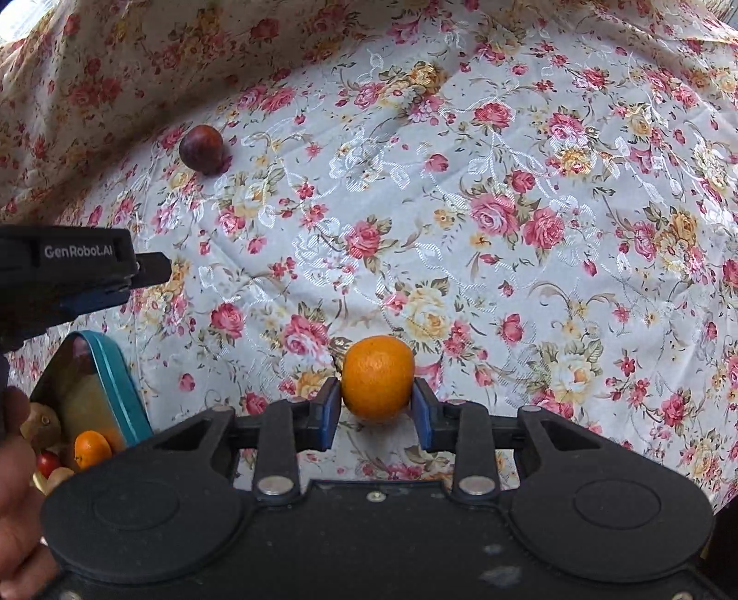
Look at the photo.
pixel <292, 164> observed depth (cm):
22.3
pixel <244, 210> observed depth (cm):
22.3
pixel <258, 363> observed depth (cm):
20.5
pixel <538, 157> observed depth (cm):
19.7
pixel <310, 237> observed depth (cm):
21.3
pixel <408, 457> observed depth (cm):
18.4
